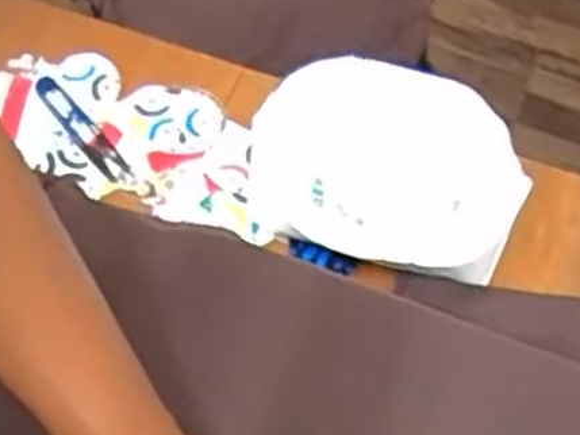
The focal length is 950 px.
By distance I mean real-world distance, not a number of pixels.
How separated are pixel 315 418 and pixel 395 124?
263 millimetres

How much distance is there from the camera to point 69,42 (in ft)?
2.58

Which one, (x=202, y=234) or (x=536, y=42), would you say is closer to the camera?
(x=202, y=234)

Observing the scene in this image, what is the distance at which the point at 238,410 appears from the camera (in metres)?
0.54

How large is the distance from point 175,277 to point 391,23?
56.7 centimetres

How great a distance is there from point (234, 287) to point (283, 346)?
47mm

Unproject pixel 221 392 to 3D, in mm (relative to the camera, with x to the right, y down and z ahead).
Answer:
(-40, 100, 547)

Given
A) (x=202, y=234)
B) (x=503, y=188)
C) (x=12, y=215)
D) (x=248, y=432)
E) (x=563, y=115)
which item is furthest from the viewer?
(x=563, y=115)

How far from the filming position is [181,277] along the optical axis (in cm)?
57.3

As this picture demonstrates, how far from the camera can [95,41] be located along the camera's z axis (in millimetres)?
787

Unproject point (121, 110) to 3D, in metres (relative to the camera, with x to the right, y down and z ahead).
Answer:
(-0.133, -0.084, 0.746)

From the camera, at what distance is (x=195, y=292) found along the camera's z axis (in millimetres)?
570

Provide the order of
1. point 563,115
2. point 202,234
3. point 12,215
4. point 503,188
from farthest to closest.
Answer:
point 563,115, point 503,188, point 202,234, point 12,215

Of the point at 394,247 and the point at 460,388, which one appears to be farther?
the point at 394,247

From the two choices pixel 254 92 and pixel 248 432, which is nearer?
pixel 248 432

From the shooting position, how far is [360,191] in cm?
71.7

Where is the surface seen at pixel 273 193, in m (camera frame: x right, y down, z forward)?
(-0.012, -0.018, 0.723)

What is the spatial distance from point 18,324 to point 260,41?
0.68 meters

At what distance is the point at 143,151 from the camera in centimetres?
72.4

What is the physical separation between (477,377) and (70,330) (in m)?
0.24

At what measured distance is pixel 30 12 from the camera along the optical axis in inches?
31.06

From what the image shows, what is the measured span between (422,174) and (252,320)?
21.1 centimetres

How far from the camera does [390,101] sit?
72.0 cm
